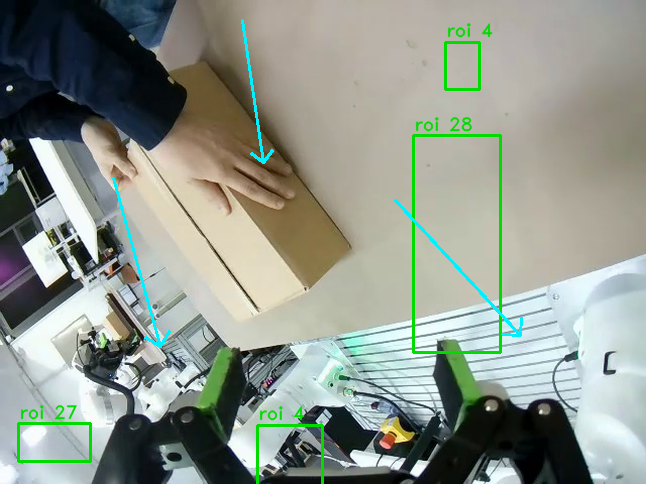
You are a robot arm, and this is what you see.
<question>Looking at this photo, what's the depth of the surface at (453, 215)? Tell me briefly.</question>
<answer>Around 0.372 m.</answer>
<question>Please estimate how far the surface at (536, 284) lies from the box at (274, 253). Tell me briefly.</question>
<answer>About 0.303 m.</answer>
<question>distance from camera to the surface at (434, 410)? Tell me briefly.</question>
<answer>Roughly 0.838 m from the viewpoint.</answer>
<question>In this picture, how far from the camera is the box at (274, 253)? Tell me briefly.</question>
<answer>It's 0.435 m away.</answer>
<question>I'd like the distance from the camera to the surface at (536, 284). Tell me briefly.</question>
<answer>0.347 m or so.</answer>
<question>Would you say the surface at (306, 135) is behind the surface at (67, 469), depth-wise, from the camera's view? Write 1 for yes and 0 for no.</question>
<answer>0</answer>
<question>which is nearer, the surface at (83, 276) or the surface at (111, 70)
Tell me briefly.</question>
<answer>The surface at (111, 70) sits closer.</answer>
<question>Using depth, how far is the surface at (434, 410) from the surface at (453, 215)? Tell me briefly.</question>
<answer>It's about 0.661 m.</answer>
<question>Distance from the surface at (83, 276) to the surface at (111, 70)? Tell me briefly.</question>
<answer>About 4.905 m, straight-line.</answer>
